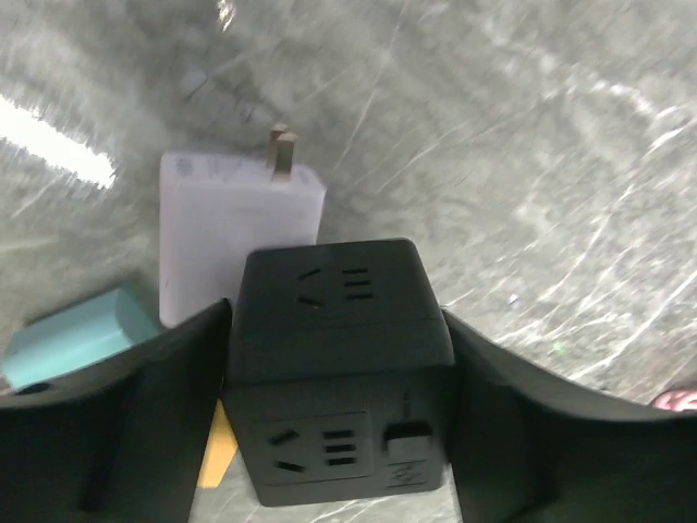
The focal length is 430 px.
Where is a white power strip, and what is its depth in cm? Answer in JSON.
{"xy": [229, 207], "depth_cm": 13.5}
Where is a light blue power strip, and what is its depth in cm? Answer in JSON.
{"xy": [100, 327], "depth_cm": 15.2}
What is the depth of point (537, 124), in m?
0.198
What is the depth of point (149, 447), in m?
0.091
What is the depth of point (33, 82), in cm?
12.9
